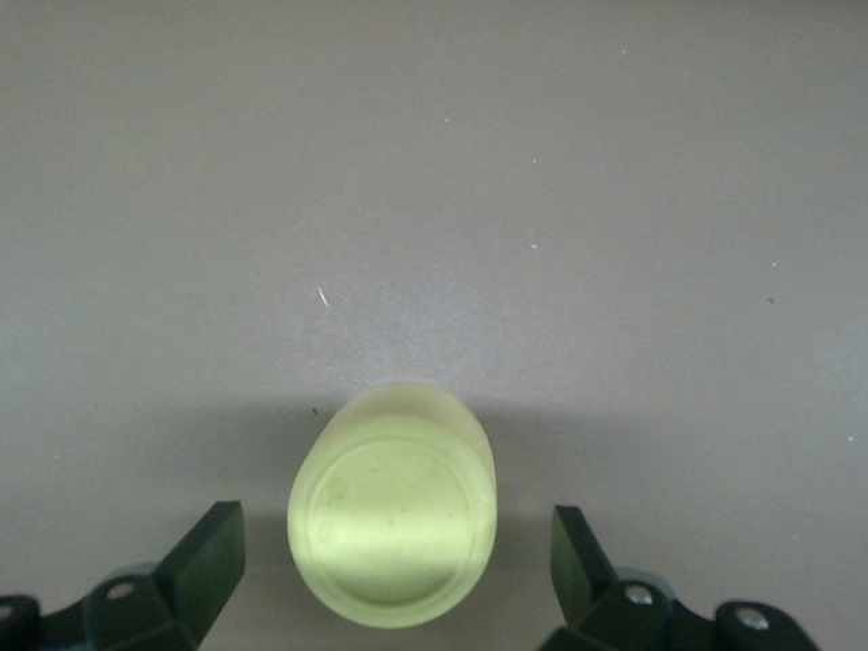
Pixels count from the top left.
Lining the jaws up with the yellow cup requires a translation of 0.0 centimeters to the left and 1.8 centimeters up.
